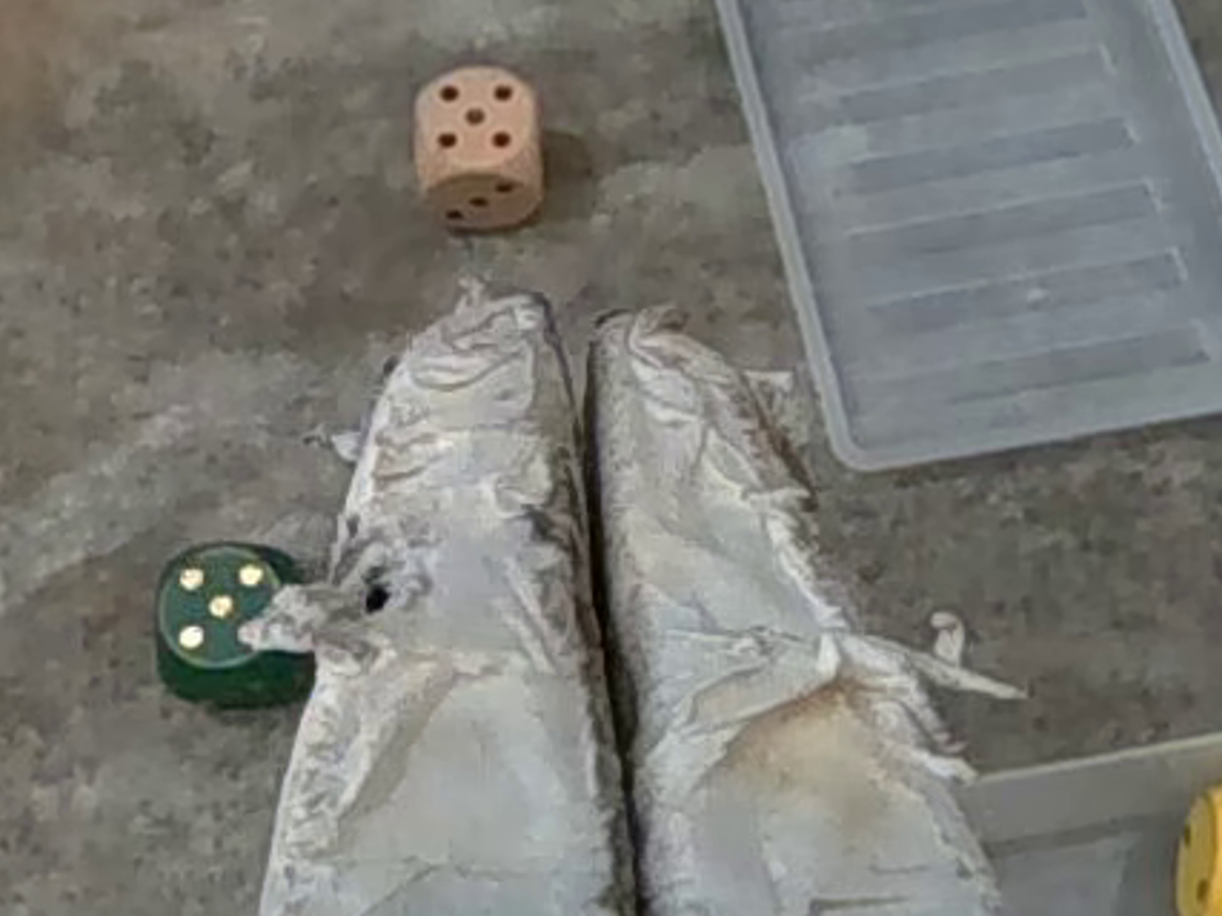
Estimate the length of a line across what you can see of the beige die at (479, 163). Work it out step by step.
Actual span ≈ 6.7 cm
Edges: (479, 67), (479, 233)
Apparent span = 233 − 67 = 166 px
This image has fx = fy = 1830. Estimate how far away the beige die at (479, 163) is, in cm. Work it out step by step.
Distance from the camera = focal length × actual span / apparent span = 1830 × 6.7 / 166 = 73.9 cm
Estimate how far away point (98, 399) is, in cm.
76.0
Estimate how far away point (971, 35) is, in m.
0.787
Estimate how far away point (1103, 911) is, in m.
0.647
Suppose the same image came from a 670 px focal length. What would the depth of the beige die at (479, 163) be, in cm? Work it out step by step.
Distance from the camera = focal length × actual span / apparent span = 670 × 6.7 / 166 = 27.0 cm
